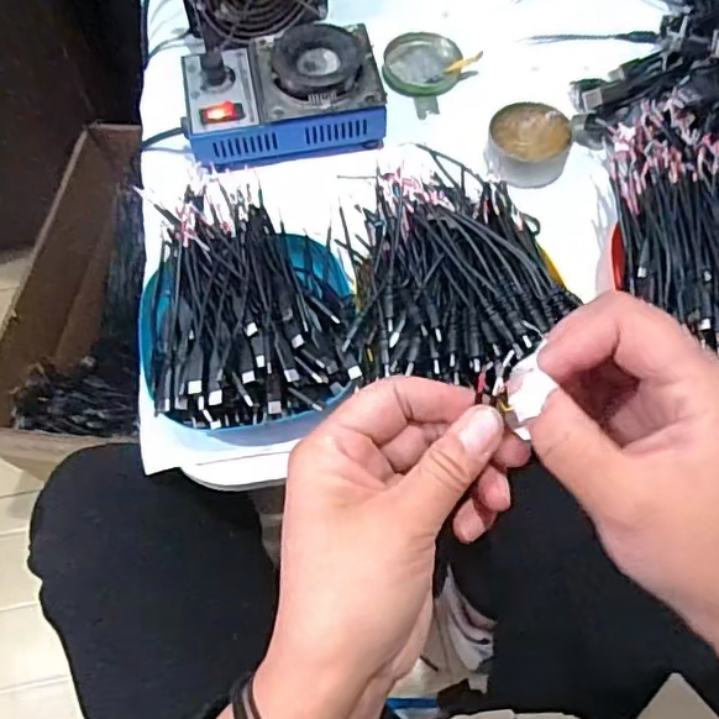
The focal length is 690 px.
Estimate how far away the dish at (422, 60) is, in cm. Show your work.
Edge pixels: (382, 57), (462, 57)
Physical size ≈ 6.8 cm
Size in pixels = 462 − 382 = 80 px
Depth = focal length × physical size ÷ size in pixels = 690 × 6.8 ÷ 80 = 58.6 cm
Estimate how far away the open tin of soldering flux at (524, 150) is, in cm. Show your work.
Edge pixels: (529, 102), (529, 188)
Physical size ≈ 6.7 cm
Size in pixels = 188 − 102 = 86 px
Depth = focal length × physical size ÷ size in pixels = 690 × 6.7 ÷ 86 = 53.8 cm
